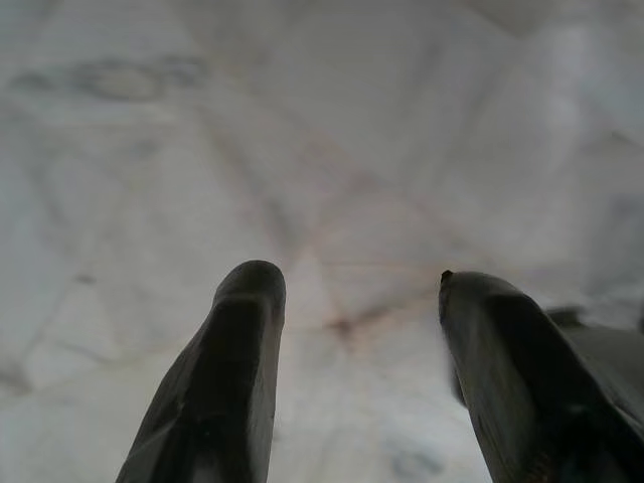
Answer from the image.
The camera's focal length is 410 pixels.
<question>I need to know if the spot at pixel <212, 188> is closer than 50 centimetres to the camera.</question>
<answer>no</answer>
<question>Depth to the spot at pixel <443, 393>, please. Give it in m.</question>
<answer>0.649</answer>
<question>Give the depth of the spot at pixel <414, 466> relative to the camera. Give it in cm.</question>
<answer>65.9</answer>
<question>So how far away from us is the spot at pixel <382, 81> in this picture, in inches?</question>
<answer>31.8</answer>
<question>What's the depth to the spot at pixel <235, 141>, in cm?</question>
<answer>80.1</answer>
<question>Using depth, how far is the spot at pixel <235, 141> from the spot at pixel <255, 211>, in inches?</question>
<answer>6.0</answer>
